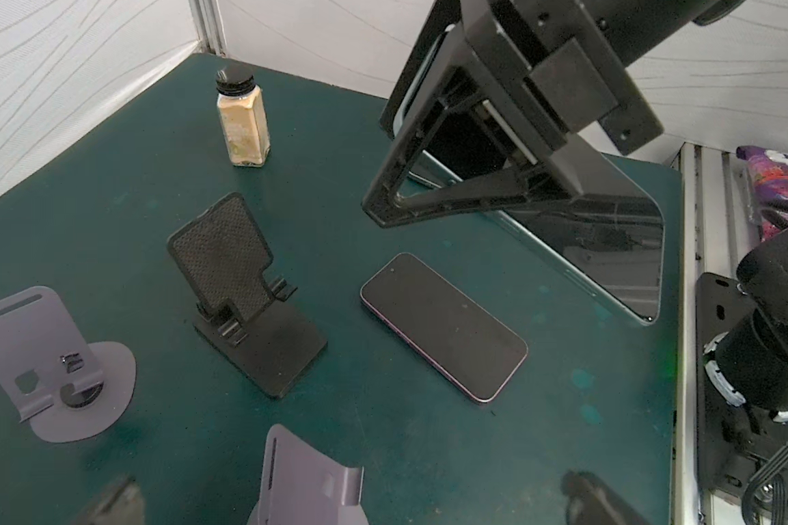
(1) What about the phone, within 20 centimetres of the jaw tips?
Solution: No.
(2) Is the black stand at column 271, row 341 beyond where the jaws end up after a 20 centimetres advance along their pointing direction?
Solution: Yes.
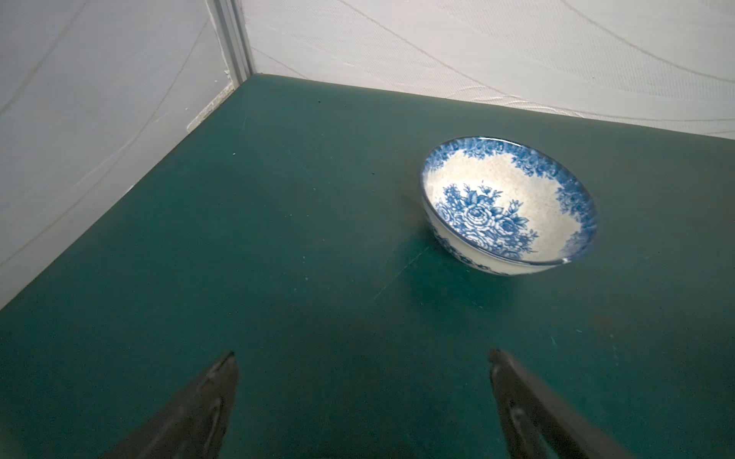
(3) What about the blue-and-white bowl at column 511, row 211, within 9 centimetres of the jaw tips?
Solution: No.
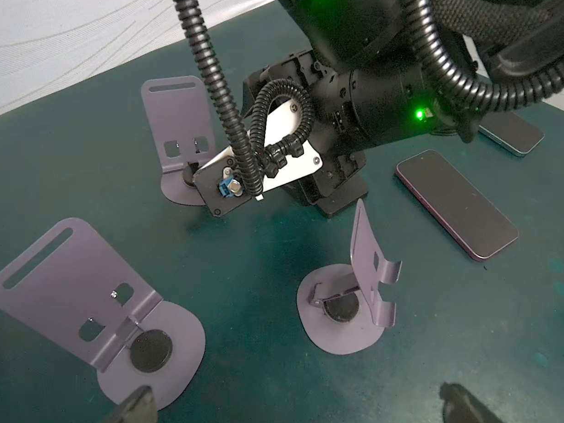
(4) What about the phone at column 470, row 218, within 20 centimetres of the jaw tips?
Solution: No.
